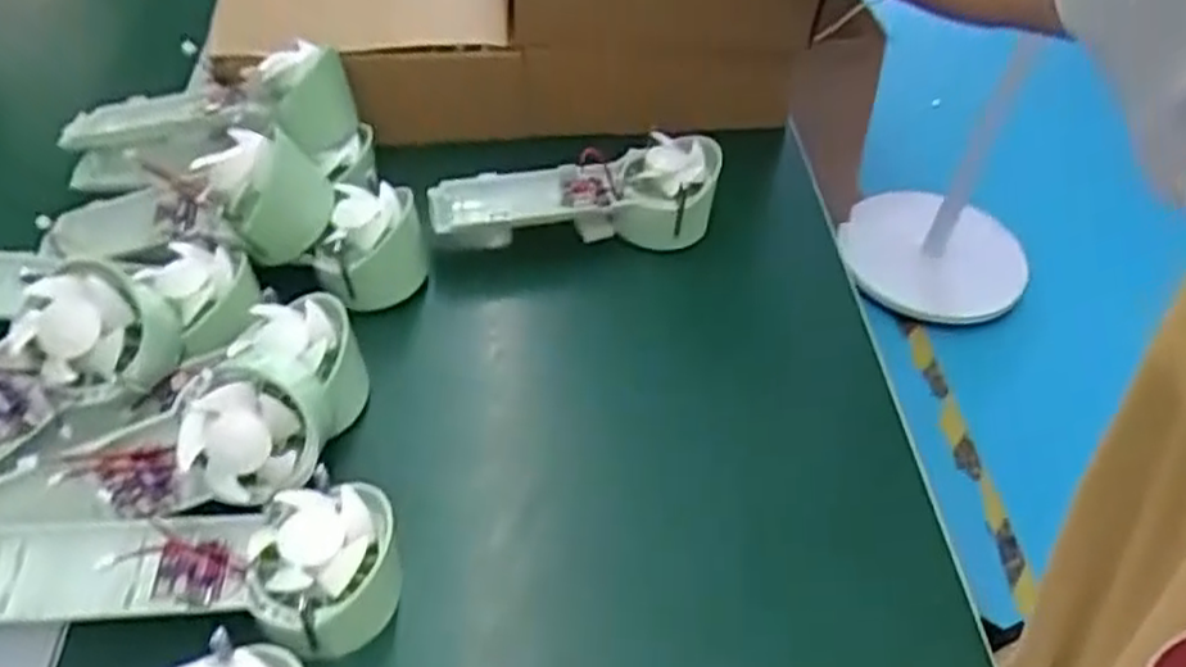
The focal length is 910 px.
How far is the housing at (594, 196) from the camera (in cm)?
57.3
